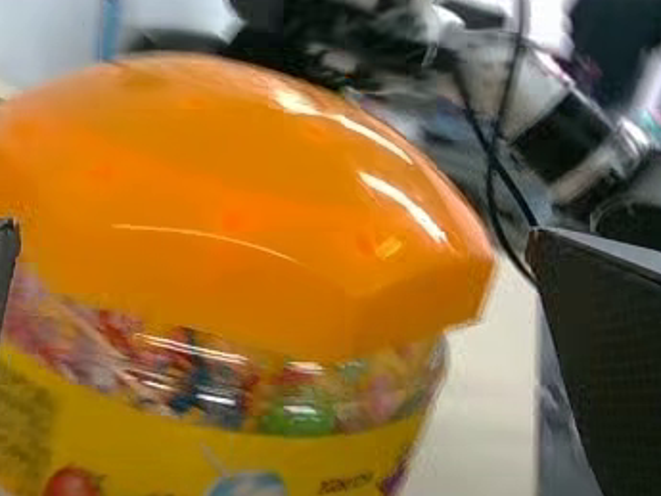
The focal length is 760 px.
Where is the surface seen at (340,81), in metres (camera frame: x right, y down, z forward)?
(0.005, -0.092, 0.417)

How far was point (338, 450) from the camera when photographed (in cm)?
16.5

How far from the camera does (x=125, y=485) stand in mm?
153

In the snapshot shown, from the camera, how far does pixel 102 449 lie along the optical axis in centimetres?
15.0

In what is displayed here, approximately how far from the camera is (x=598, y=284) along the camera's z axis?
0.091 m

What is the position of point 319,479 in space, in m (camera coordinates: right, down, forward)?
(-0.003, 0.050, 0.166)

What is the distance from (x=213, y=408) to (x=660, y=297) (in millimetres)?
94

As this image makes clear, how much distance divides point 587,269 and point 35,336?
10.4 cm

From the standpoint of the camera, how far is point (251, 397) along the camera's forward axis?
0.496ft

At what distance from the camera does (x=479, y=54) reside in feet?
1.479

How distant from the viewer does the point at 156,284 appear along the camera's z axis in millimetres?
140

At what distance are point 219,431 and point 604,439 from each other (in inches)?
3.23

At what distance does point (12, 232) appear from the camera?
9.7 centimetres

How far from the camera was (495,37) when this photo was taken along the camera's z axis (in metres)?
0.458

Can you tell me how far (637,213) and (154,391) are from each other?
1.260 ft

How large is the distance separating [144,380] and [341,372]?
0.041 m

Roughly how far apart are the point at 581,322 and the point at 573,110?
397 millimetres

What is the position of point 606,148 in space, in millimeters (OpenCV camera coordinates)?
(161, -60, 470)
